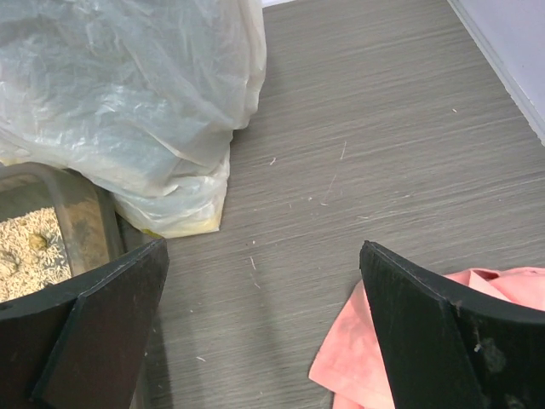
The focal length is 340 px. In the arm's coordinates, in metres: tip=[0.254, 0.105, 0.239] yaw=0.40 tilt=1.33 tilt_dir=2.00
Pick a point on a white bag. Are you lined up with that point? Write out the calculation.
White bag: at (128, 93)
Going straight down, the gripper lands at: (294, 318)
Gap right in the image ≈ -0.118 m
Gap up in the image ≈ 0.154 m
Image right, in the arm's axes = (cos(yaw), sin(yaw)) = (cos(0.40), sin(0.40)) = (0.921, 0.389)
Image up, in the arm's axes = (-sin(yaw), cos(yaw)) = (-0.389, 0.921)
Move = gap right · image right + gap up · image up = -0.118 · (0.921, 0.389) + 0.154 · (-0.389, 0.921) = (-0.169, 0.096) m
Goal = tip + move = (0.254, 0.105) + (-0.169, 0.096) = (0.085, 0.201) m
Length of the move = √((-0.169)² + 0.096²) = 0.194 m
Lined up (within 0.02 m)? 0.194 ≥ 0.02, so no
